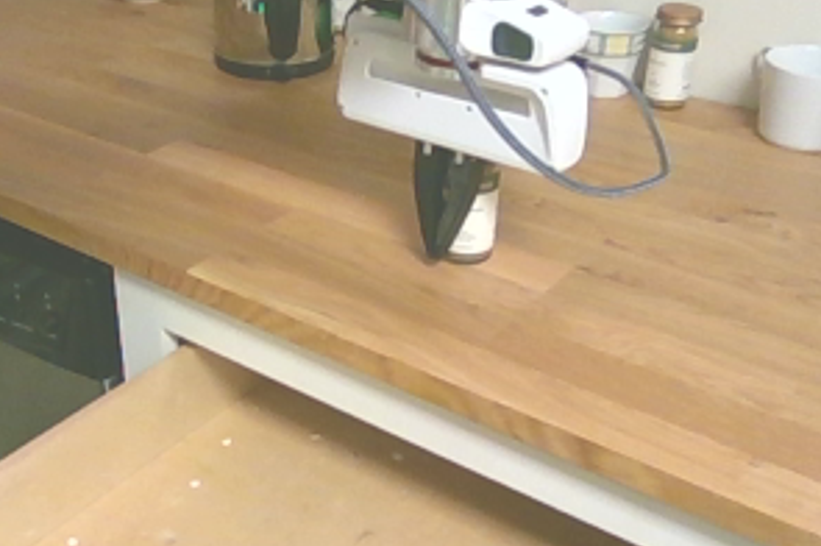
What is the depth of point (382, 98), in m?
0.828
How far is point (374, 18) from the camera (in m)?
0.823
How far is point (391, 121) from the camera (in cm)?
83.0
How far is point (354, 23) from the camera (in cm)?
83.8
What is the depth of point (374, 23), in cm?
82.4
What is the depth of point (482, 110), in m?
0.771
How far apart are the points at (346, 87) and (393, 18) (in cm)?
6.6
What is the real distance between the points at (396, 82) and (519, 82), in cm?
10.8
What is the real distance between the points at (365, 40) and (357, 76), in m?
0.030
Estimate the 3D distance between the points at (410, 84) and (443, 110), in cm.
3.4
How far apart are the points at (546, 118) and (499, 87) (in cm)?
4.4
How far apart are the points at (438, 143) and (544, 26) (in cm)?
12.7
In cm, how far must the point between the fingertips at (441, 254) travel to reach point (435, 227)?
2.6
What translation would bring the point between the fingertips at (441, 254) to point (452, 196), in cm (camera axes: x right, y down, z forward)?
0.2, -4.2, -4.2
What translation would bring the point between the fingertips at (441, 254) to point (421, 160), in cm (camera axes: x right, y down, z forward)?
-2.1, -7.1, -3.5
